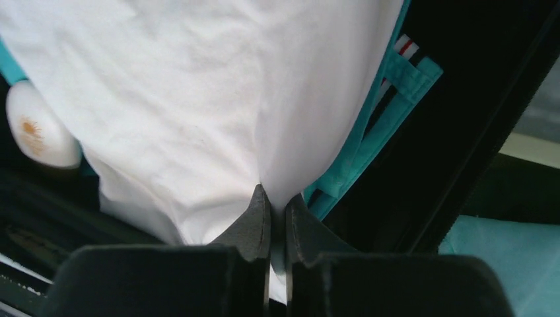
To reach the teal cloth at (516, 246) from the image centre, should the gripper move away from or towards the image's left edge? Answer in JSON.
Answer:
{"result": "away from"}
Should the camera pan left to bring the teal cloth at (516, 246) to the centre of the shot? Answer in JSON.
Answer:
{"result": "no"}
